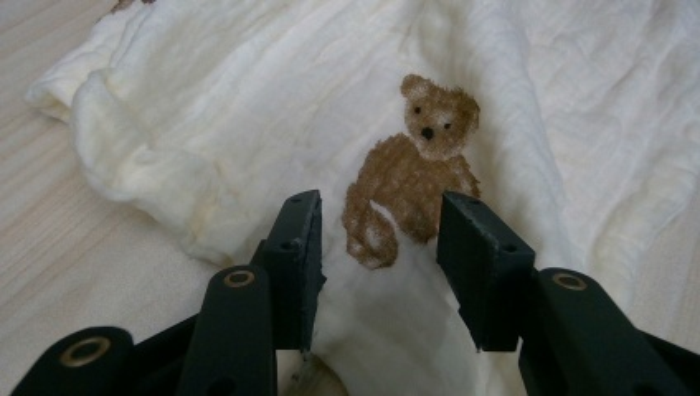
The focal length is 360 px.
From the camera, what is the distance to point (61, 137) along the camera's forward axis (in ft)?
0.39

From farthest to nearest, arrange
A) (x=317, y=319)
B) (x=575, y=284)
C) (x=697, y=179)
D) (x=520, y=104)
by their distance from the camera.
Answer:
(x=697, y=179) > (x=520, y=104) > (x=317, y=319) > (x=575, y=284)

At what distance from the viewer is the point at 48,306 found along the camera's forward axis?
0.10 m

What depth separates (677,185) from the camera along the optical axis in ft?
0.43

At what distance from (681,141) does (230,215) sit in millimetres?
172

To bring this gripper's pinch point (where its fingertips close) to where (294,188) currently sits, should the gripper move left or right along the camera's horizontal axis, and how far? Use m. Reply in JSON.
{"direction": "left", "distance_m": 0.028}

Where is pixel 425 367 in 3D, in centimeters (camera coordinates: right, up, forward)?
(1.9, -4.2, 8.9)

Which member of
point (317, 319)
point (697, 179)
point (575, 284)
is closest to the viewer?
point (575, 284)

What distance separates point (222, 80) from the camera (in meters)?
0.13

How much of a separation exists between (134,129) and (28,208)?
41 mm

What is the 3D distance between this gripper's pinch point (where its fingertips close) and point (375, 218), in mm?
2

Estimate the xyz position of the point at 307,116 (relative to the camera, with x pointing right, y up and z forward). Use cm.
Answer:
(-1.5, 3.0, 13.0)

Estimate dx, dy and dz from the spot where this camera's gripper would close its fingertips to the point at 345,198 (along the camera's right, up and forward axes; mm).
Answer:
(-11, 7, 5)

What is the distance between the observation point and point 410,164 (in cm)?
12.4

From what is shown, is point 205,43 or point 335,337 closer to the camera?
point 335,337

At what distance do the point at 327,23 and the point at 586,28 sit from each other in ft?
0.38

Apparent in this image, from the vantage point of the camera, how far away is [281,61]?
0.14m

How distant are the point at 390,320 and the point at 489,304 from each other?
0.114 ft

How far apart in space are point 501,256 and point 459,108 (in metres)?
0.08

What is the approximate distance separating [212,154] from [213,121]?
0.043ft

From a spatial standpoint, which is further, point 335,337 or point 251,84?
point 251,84

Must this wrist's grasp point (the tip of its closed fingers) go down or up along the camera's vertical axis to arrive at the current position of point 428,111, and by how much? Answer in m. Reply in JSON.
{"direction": "up", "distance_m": 0.040}

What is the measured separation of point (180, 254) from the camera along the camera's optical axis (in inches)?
4.29

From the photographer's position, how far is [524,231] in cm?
9.1

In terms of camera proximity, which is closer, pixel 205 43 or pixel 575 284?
pixel 575 284

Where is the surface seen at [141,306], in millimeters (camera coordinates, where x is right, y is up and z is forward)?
(-60, -31, 103)

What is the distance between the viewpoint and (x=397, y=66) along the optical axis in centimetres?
14.1
